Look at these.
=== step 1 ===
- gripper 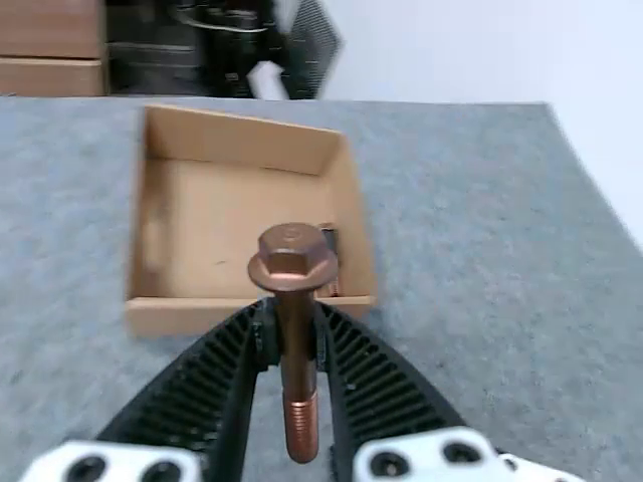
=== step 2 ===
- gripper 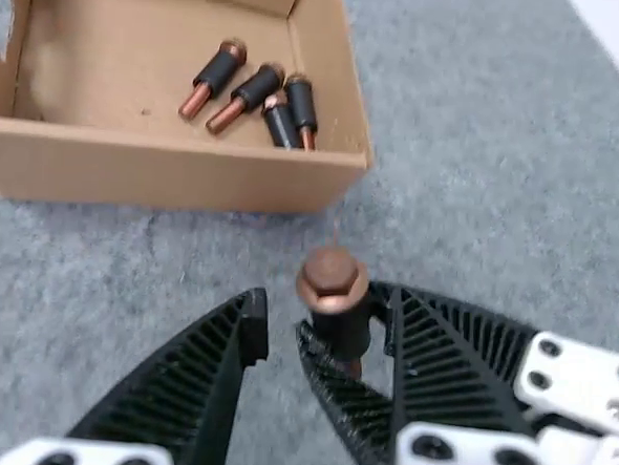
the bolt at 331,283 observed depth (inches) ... 5
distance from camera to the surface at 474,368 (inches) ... 4
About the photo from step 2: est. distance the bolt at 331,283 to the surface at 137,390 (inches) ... 2
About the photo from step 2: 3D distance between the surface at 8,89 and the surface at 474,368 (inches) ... 11
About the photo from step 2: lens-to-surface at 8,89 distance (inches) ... 10
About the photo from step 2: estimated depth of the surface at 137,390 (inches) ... 4
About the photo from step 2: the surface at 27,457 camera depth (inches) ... 3
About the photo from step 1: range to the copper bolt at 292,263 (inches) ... 4
